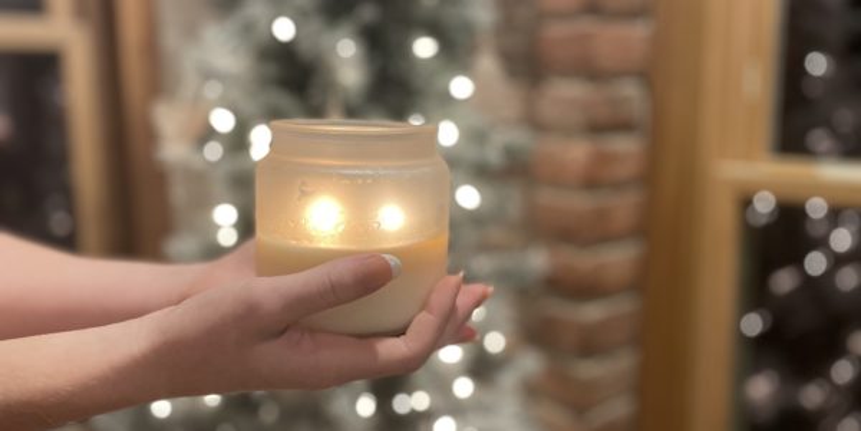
Compute the real length of the jar lip. Give it in inches. Number only. 3.3
Distance of the glass jar candle @ (355, 211) from the lens in inches? Number only. 26.1
Width of the glass jar candle @ (355, 211) please. Give it in inches. Number only. 4.3
